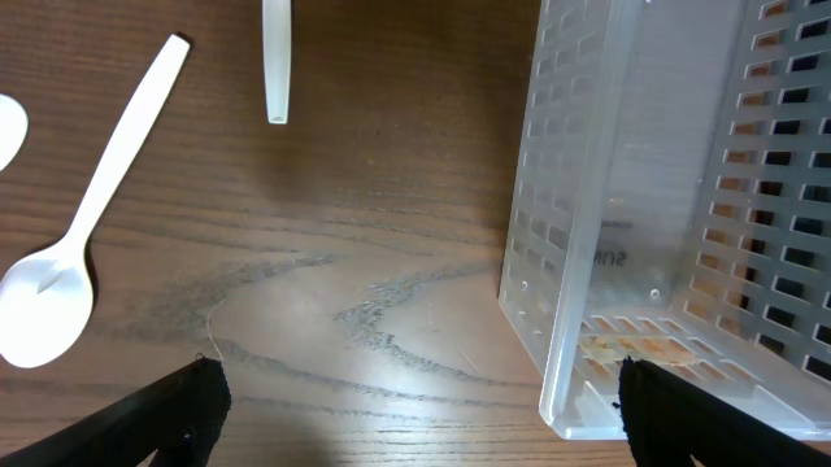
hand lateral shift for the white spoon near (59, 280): left by 16 centimetres
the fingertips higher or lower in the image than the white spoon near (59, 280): lower
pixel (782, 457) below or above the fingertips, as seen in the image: below
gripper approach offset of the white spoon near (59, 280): 8 centimetres
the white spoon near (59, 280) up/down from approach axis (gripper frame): down by 3 centimetres
